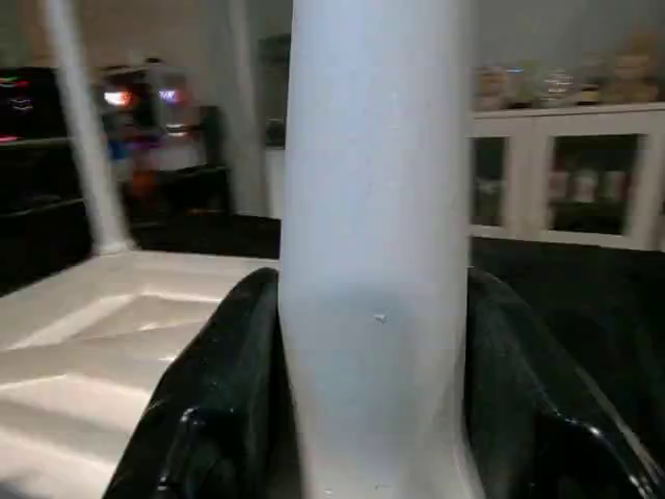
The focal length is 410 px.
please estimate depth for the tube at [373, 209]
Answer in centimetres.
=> 8.0 cm
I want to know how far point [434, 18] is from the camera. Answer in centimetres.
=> 8.2 cm
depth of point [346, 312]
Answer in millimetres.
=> 79 mm
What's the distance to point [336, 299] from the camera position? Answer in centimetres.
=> 8.0 cm
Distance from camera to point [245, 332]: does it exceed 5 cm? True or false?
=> true
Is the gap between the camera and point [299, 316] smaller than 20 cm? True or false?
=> true
